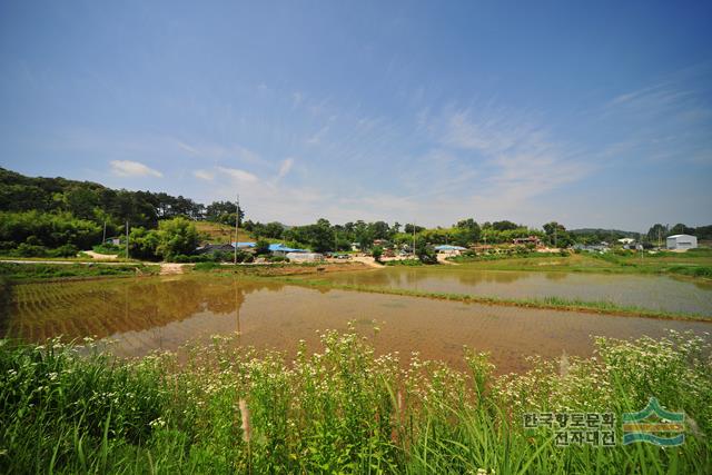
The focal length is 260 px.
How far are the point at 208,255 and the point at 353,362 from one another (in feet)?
147

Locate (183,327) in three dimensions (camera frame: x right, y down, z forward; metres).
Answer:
(-7.92, 4.12, 11.77)

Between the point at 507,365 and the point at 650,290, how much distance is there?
71.5 ft

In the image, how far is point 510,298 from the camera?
1741cm

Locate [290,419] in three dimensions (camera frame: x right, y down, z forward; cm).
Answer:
(-81, 228, 321)

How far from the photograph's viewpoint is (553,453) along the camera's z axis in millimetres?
1737

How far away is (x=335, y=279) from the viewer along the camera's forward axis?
29578 millimetres

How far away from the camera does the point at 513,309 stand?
49.6 feet

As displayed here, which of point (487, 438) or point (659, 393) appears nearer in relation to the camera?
point (487, 438)

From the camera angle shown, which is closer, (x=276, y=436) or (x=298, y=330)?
(x=276, y=436)

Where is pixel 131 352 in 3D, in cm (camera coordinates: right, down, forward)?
(-766, 392, 879)

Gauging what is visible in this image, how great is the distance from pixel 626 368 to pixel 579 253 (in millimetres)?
79290

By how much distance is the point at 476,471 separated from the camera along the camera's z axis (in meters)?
1.59

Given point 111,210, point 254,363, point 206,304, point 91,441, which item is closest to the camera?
point 91,441

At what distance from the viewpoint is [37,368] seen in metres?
3.40

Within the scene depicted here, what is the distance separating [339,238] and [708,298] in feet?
203

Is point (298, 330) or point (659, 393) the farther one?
point (298, 330)

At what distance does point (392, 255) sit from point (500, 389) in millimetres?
54243

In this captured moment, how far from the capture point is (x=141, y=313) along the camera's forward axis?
14047mm

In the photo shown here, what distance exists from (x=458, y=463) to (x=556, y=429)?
0.79 meters

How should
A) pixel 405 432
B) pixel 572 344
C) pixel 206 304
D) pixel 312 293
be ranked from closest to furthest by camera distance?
pixel 405 432 < pixel 572 344 < pixel 206 304 < pixel 312 293

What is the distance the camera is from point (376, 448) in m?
2.32

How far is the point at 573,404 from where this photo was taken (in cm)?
336
